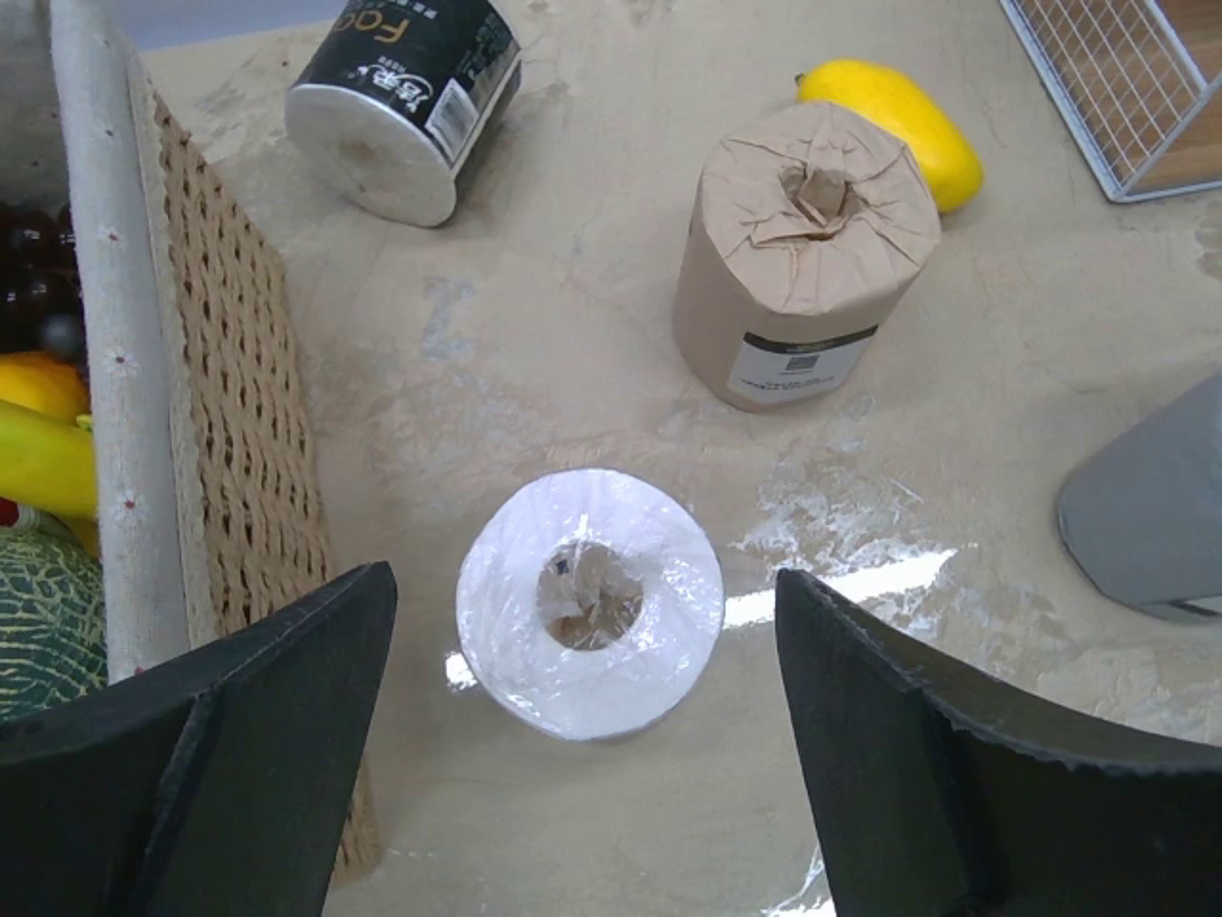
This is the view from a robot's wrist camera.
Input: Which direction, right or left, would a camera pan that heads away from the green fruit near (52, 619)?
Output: right
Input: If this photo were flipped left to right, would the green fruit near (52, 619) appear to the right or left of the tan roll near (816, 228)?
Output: right
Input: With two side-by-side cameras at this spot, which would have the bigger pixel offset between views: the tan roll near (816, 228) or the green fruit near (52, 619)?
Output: the green fruit
